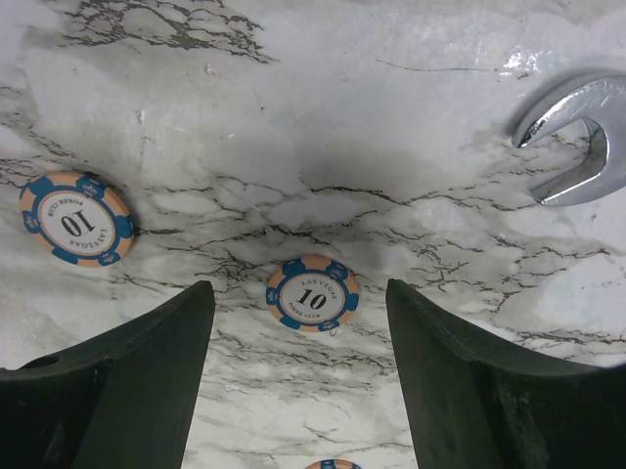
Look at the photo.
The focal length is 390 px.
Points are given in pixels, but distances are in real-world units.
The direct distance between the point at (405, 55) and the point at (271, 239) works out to 81mm.
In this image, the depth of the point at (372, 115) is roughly 127mm.
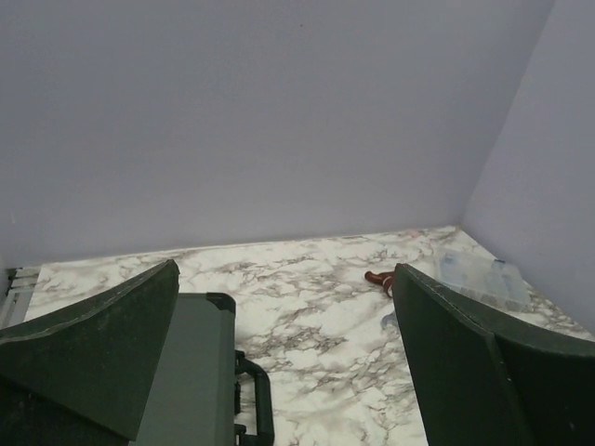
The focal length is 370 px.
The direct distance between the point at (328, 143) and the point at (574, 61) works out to 579mm.
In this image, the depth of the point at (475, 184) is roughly 1084mm.
